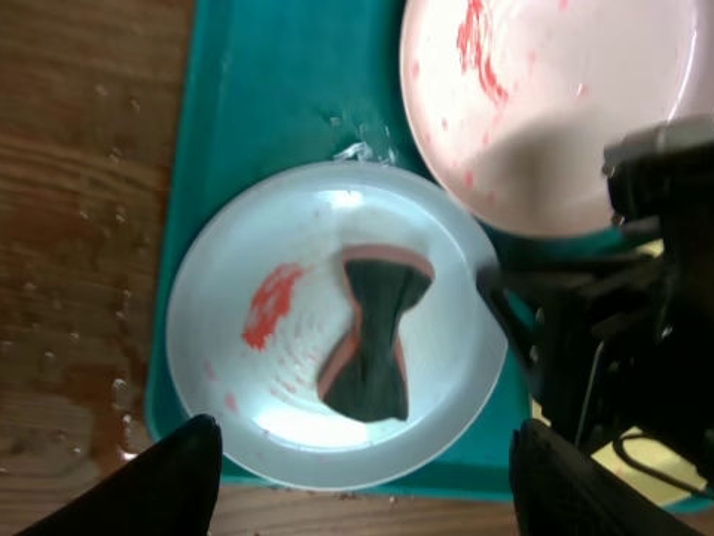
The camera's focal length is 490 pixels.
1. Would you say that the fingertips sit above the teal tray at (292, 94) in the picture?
no
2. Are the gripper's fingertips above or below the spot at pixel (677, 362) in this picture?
below
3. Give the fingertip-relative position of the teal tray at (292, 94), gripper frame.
1.5 inches to the left, 1.7 inches up, 7.5 inches forward
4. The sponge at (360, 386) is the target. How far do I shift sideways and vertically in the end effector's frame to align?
0.1 inches to the left, 3.7 inches down
